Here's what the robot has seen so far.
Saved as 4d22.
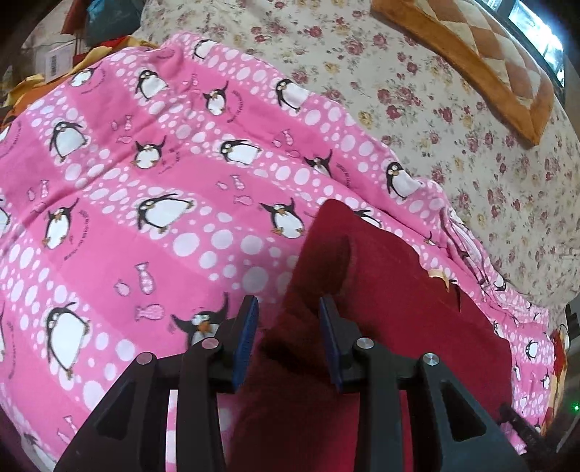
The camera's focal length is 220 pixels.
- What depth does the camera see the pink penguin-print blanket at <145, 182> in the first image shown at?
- 7.8 inches.
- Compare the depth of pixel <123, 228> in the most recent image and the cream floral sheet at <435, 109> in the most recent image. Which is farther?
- The cream floral sheet at <435, 109> in the most recent image.
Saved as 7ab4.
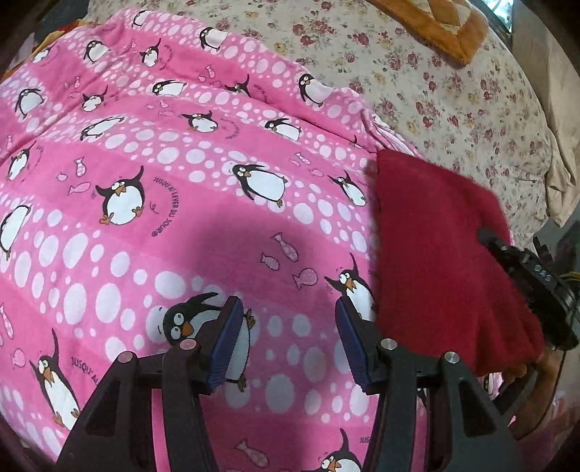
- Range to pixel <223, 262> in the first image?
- 6.6 inches.
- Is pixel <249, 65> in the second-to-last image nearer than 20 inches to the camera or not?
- Yes.
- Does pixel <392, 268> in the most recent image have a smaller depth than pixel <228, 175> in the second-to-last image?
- Yes.
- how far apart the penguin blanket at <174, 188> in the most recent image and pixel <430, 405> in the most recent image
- 7.7 inches.
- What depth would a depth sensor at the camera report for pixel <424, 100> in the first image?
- 9.7 inches.
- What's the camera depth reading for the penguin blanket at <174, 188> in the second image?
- 5.8 inches.
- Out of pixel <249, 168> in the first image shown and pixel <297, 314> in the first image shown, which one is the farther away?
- Pixel <249, 168> in the first image shown.
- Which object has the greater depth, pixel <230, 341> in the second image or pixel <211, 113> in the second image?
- Pixel <211, 113> in the second image.
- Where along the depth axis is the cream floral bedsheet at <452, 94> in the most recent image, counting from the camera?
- 11.5 inches.
